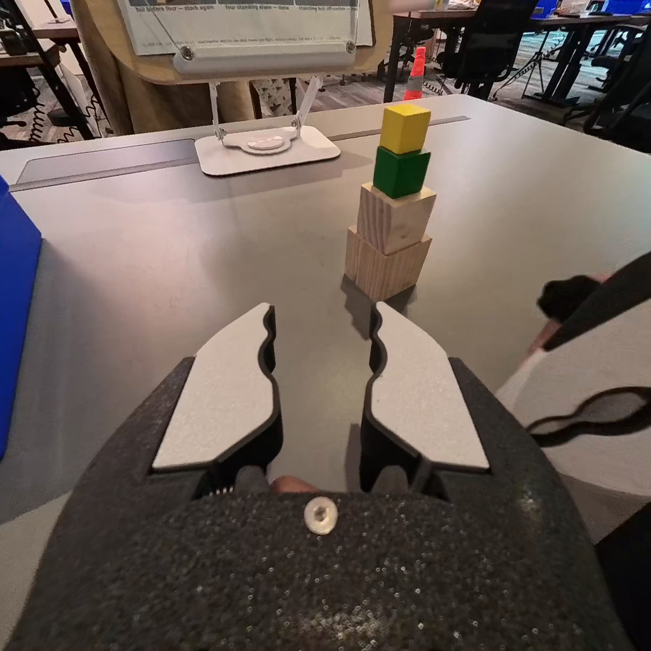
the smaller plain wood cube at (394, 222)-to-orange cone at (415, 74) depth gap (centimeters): 127.6
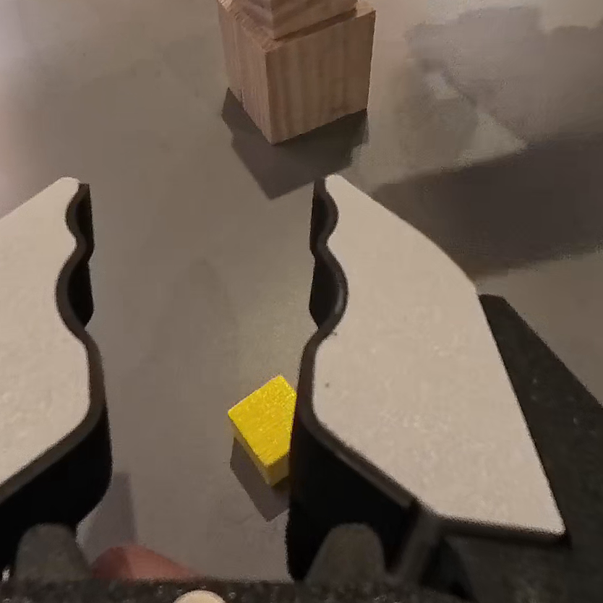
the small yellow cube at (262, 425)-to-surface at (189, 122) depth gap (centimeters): 9.5
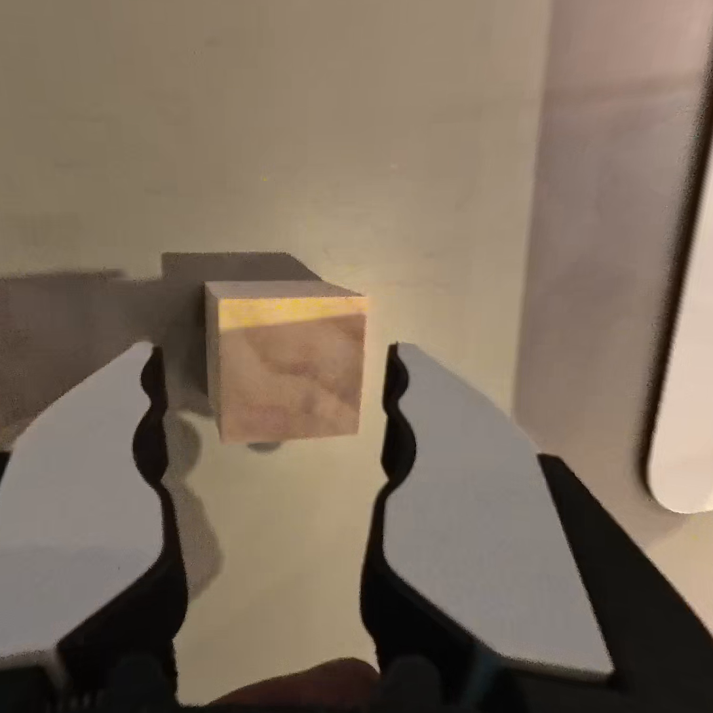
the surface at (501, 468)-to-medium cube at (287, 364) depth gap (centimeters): 4.5
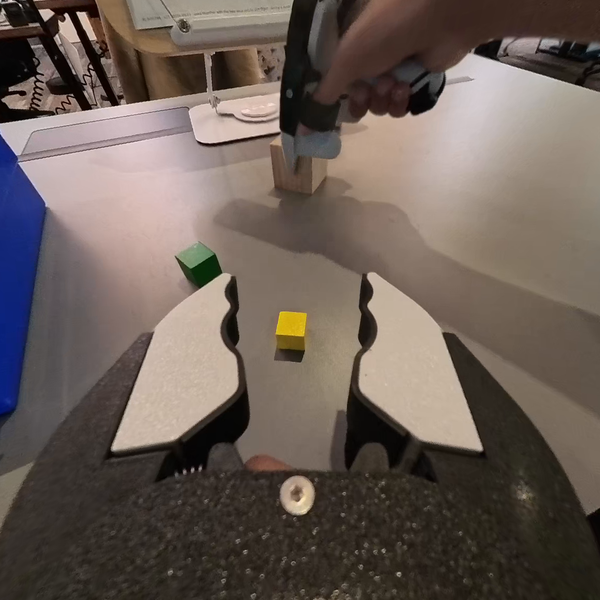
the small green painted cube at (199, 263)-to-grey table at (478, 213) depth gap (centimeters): 6.6
